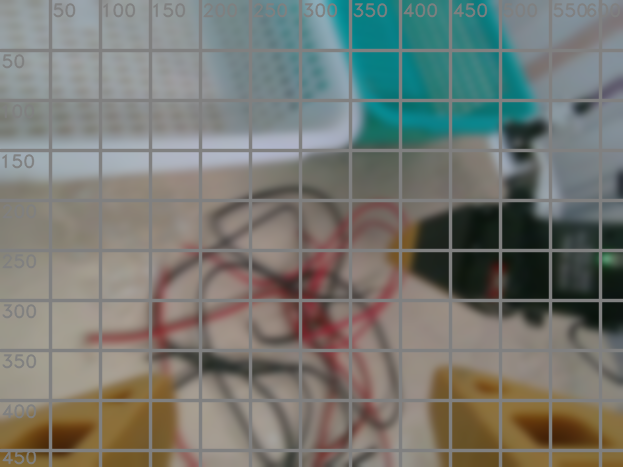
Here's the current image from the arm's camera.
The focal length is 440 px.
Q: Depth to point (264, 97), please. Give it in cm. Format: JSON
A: {"answer_cm": 33.3}
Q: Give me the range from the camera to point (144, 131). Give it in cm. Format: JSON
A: {"answer_cm": 30.6}
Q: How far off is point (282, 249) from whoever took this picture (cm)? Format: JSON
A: {"answer_cm": 35.1}
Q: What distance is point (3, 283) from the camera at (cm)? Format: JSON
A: {"answer_cm": 23.6}
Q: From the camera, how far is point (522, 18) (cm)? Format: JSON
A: {"answer_cm": 68.1}
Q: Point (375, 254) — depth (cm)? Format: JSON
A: {"answer_cm": 41.0}
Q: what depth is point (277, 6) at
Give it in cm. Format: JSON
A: {"answer_cm": 31.9}
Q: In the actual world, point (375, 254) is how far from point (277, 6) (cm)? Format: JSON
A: {"answer_cm": 22.5}
